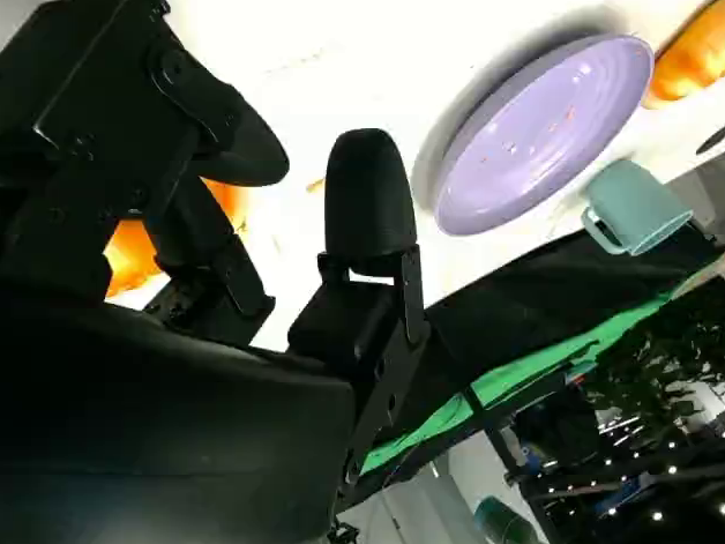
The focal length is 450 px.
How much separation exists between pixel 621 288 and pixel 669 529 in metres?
4.86

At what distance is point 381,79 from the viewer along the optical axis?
0.25 m

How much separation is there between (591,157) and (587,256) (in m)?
0.68

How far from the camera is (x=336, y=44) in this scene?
218 millimetres

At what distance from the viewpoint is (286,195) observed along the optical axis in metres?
0.29

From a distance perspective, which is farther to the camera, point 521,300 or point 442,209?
point 521,300

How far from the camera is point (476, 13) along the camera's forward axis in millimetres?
242

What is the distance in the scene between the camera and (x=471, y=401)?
3.028 feet

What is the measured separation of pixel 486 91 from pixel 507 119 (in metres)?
0.05

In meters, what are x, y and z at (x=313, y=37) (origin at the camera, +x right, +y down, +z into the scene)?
(-0.023, -0.108, 0.209)

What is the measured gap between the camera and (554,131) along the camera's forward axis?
0.38 metres

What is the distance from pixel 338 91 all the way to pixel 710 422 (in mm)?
5071

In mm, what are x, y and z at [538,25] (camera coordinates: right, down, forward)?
(107, -150, 274)

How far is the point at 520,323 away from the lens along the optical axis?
37.89 inches

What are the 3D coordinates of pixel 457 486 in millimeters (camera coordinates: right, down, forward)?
(385, 871, 1813)

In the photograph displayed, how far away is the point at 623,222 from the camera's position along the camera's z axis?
510 millimetres

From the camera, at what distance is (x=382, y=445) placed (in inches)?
34.21

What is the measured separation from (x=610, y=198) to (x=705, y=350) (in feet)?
12.33

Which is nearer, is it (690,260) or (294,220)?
(294,220)

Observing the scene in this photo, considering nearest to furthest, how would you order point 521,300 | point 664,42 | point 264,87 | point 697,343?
1. point 264,87
2. point 664,42
3. point 521,300
4. point 697,343

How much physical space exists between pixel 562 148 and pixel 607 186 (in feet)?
0.52

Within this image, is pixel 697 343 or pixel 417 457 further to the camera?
pixel 697 343

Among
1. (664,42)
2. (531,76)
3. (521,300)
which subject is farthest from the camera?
(521,300)
